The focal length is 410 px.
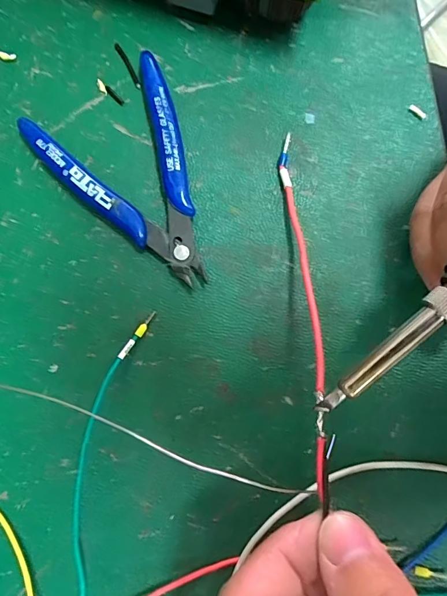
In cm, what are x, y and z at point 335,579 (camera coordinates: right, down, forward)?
(3.3, 8.4, 12.3)

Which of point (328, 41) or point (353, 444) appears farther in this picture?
point (328, 41)

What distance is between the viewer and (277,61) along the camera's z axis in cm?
22.3

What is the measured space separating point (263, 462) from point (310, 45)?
0.217 metres

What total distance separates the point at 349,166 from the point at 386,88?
50 mm

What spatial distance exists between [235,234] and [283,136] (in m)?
0.058

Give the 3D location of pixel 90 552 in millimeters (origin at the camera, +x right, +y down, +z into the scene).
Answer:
(-58, 112, 182)

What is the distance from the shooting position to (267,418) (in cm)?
19.1

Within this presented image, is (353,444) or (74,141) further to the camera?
(74,141)

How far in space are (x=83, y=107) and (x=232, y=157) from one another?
8.5 cm

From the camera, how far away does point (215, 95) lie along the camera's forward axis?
221 millimetres

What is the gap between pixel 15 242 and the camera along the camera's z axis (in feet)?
0.686

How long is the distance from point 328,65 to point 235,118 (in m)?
0.059

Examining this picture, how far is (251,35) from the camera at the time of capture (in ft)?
0.745

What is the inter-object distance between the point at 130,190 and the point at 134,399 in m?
0.104

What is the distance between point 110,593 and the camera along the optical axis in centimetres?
17.9

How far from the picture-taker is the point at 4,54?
22.7 cm

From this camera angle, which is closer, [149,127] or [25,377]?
[25,377]

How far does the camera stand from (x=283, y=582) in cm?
12.5

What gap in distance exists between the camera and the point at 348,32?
227 millimetres

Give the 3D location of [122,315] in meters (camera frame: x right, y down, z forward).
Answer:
(-0.049, 0.009, 0.201)
